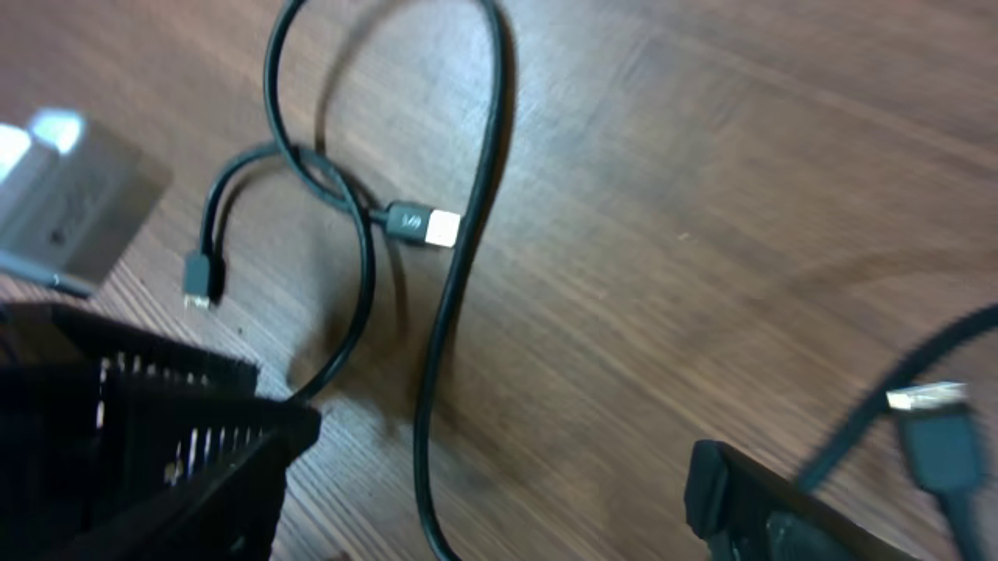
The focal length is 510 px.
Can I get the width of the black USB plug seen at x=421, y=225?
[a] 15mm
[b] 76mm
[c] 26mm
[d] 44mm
[a]

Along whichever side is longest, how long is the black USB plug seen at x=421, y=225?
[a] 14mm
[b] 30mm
[b]

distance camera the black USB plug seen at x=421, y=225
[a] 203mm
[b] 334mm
[a]

